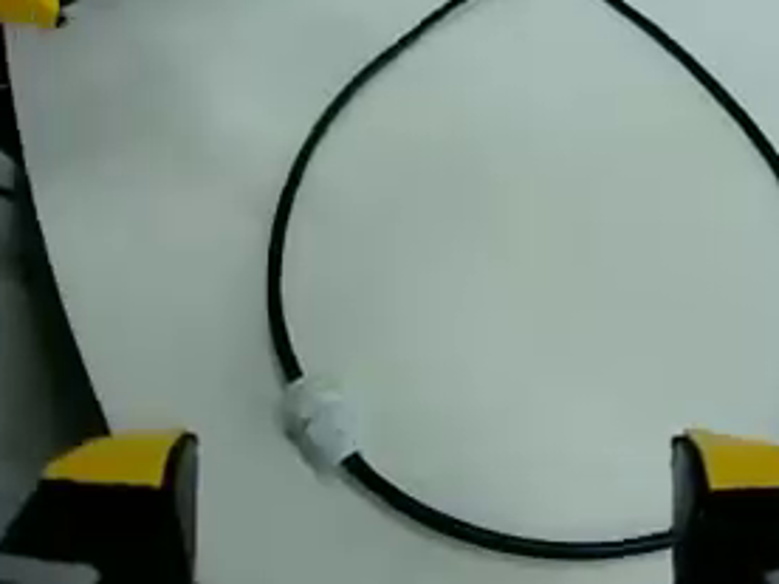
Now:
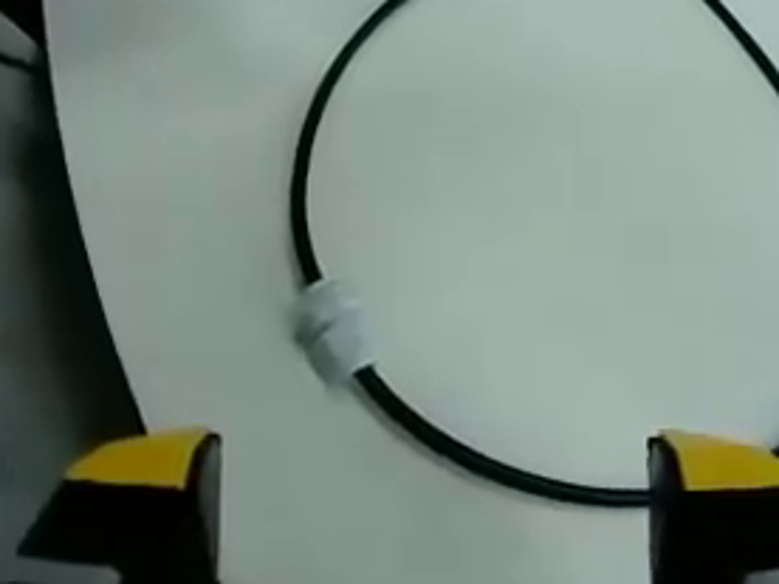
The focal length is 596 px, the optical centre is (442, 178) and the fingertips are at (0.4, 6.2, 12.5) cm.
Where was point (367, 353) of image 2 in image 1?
[350, 443]
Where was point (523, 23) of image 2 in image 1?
[478, 91]
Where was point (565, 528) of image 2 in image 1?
[566, 581]
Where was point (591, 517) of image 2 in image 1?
[590, 569]
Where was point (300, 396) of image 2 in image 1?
[293, 485]
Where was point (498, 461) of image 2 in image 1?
[493, 531]
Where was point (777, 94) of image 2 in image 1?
[734, 119]
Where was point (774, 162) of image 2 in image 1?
[737, 186]
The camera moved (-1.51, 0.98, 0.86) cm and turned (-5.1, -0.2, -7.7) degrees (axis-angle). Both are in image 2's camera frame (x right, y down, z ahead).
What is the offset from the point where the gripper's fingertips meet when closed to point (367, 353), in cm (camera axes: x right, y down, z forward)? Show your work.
Same point in image 1: (350, 443)
Lens distortion: too large to triangulate
Depth by eye ≈ 18.9 cm
Right of the camera ≈ -2.5 cm
Down from the camera ≈ 5.7 cm
From the fingertips = (right, down, depth) - fingertips = (-2.5, 5.7, 18.9) - (0.4, 6.2, 12.5) = (-2.9, -0.5, 6.4) cm
If I closed now, would that point be between the fingertips? no
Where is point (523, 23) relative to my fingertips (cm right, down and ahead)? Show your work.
Same point in image 1: (478, 91)
Lens distortion: too large to triangulate
Depth by eye ≈ 30.6 cm
Right of the camera ≈ 4.3 cm
Down from the camera ≈ -8.2 cm
From the fingertips = (right, down, depth) - fingertips = (4.3, -8.2, 30.6) - (0.4, 6.2, 12.5) = (3.9, -14.4, 18.1) cm
If I closed now, would that point be between the fingertips? no
